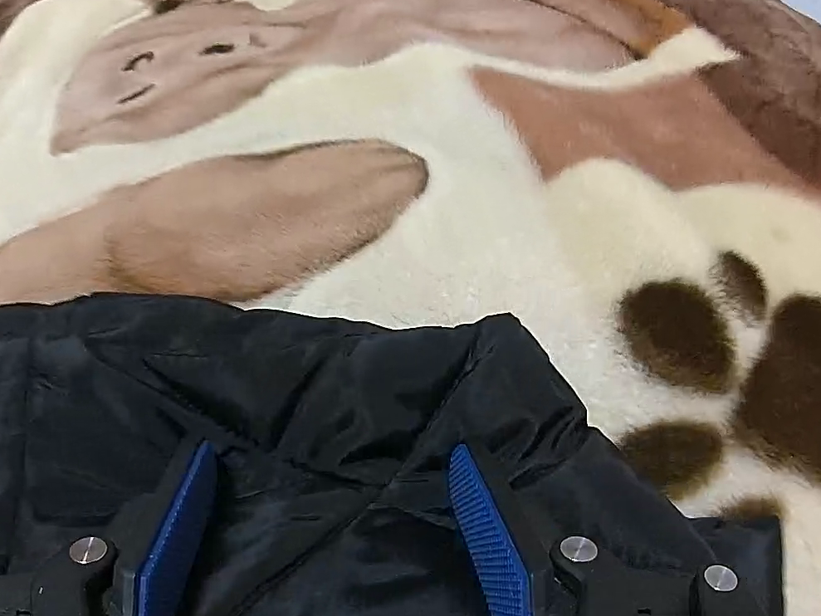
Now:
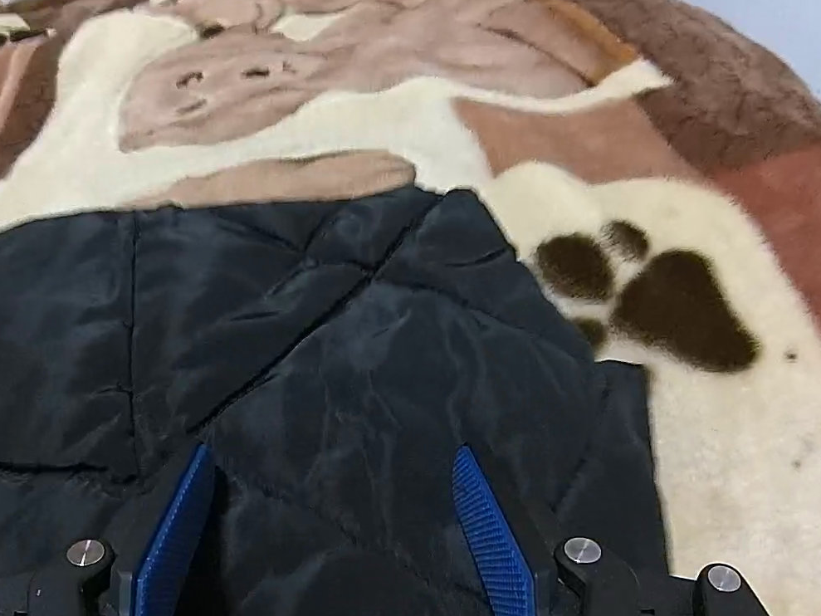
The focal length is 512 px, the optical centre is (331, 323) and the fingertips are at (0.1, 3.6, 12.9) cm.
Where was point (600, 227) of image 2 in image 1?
[708, 268]
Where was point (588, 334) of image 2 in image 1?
[699, 446]
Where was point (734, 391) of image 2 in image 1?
out of view
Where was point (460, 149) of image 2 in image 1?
[488, 138]
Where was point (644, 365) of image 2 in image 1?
[772, 500]
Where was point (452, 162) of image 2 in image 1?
[477, 156]
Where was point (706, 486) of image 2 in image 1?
out of view
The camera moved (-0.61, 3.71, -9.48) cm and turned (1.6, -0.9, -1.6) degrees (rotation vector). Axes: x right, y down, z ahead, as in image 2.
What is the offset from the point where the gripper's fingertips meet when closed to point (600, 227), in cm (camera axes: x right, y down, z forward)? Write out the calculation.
Match in image 1: (708, 268)
Lens distortion: too large to triangulate
Depth ≈ 23.8 cm
Right of the camera ≈ 14.1 cm
Down from the camera ≈ -5.0 cm
Offset = (right, down, depth) - fingertips = (14.1, -5.0, 23.8) - (0.1, 3.6, 12.9) = (14.0, -8.6, 10.9) cm
Between the fingers? no
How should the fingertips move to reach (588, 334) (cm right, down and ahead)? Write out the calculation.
Match in image 1: (699, 446)
Lens distortion: too large to triangulate
Depth ≈ 21.0 cm
Right of the camera ≈ 11.6 cm
Down from the camera ≈ 0.5 cm
Offset = (right, down, depth) - fingertips = (11.6, 0.5, 21.0) - (0.1, 3.6, 12.9) = (11.5, -3.1, 8.1) cm
Between the fingers? no
